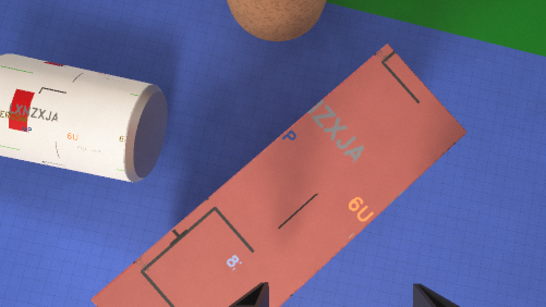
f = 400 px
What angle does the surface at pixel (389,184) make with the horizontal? 0°.
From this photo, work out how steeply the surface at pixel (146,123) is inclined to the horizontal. 90°.
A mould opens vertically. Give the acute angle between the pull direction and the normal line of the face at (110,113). 8°.
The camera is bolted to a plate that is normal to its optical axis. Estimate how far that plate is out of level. 6°.
